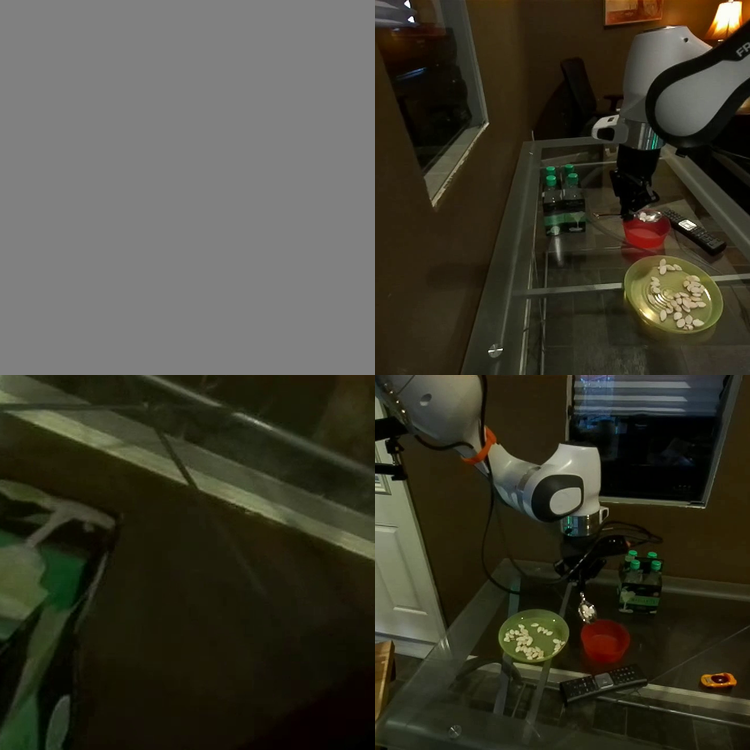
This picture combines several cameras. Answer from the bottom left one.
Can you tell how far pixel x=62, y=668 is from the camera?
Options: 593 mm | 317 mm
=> 317 mm
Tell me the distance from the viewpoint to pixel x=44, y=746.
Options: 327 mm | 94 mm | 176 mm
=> 327 mm
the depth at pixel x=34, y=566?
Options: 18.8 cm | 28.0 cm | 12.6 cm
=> 28.0 cm
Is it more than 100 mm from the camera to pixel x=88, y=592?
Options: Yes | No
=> Yes
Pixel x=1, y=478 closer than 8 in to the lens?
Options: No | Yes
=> No
